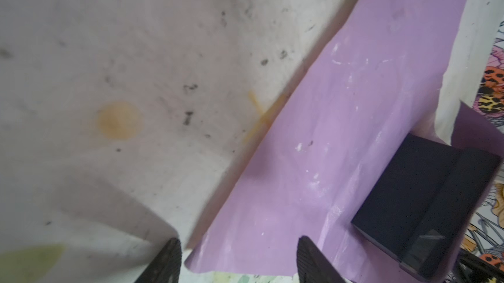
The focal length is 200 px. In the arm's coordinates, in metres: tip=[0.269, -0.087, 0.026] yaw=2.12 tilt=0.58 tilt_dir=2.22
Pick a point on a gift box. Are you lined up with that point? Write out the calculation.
Gift box: at (427, 194)
Where the gripper would land: (219, 224)
Error right in the picture: about 0.211 m
Error up in the picture: about -0.042 m, ignoring height (the point only appears above the landing spot because of the viewpoint)
Picture right, in the arm's axes = (cos(yaw), sin(yaw)) = (cos(2.12), sin(2.12)) = (-0.522, 0.853)
Picture up, in the arm's axes = (-sin(yaw), cos(yaw)) = (-0.853, -0.522)
Move = error right * picture right + error up * picture up = 0.211 * (-0.522, 0.853) + (-0.042) * (-0.853, -0.522) = (-0.074, 0.202) m
Goal = tip + move = (0.269, -0.087) + (-0.074, 0.202) = (0.195, 0.115) m
Distance to move = sqrt((-0.074)^2 + 0.202^2) = 0.215 m
Lined up (within 0.02 m)? 0.215 >= 0.02, so no
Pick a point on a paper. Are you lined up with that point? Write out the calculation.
Paper: at (330, 121)
Where the gripper would land: (219, 224)
Error right in the picture: about 0.083 m
Error up in the picture: about 0.042 m
Picture right, in the arm's axes = (cos(yaw), sin(yaw)) = (cos(2.12), sin(2.12)) = (-0.522, 0.853)
Picture up, in the arm's axes = (-sin(yaw), cos(yaw)) = (-0.853, -0.522)
Move = error right * picture right + error up * picture up = 0.083 * (-0.522, 0.853) + 0.042 * (-0.853, -0.522) = (-0.079, 0.049) m
Goal = tip + move = (0.269, -0.087) + (-0.079, 0.049) = (0.190, -0.038) m
Distance to move = sqrt((-0.079)^2 + 0.049^2) = 0.093 m
Lined up (within 0.02 m)? 0.093 >= 0.02, so no
